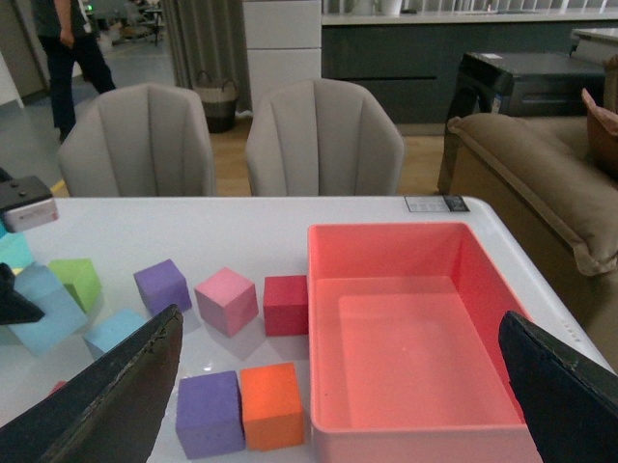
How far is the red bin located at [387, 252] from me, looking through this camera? 61.4 cm
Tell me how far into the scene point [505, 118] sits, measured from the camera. 150.3 cm
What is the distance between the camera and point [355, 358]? 50.5 cm
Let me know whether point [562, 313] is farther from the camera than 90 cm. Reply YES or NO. NO
